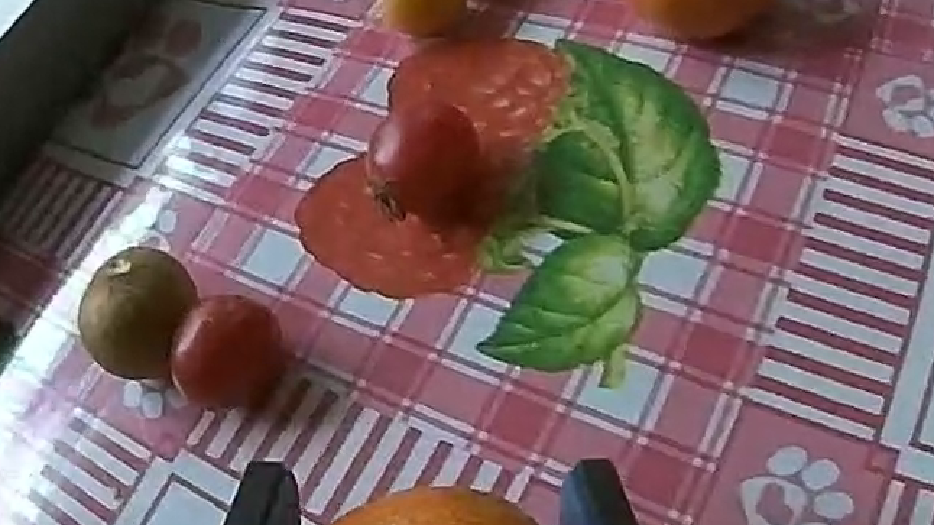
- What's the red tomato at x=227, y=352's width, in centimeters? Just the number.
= 2.3
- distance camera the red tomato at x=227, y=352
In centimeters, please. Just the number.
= 16.4
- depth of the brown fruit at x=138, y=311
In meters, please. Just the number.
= 0.167
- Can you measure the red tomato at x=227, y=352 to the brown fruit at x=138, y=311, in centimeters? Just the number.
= 2.1
